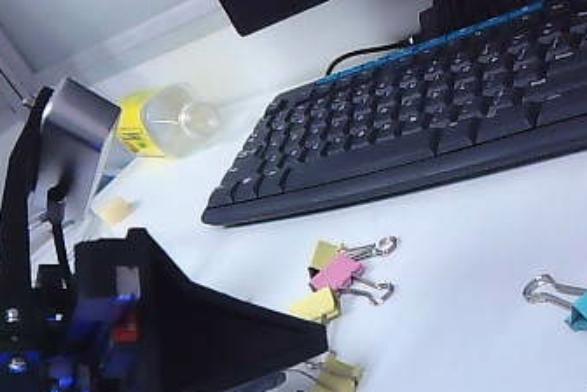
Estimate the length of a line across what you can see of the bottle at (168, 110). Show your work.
Real size ≈ 6.2 cm
Edge pixels: (168, 86), (168, 154)
Apparent size = 154 − 86 = 68 px
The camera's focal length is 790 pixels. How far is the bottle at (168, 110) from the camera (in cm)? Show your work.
Depth = focal length × real size ÷ apparent size = 790 × 6.2 ÷ 68 = 72.0 cm
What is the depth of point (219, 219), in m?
0.545
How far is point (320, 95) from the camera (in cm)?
56.7
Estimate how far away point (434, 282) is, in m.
0.369
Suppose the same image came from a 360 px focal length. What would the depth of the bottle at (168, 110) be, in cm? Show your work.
Depth = focal length × real size ÷ apparent size = 360 × 6.2 ÷ 68 = 32.8 cm
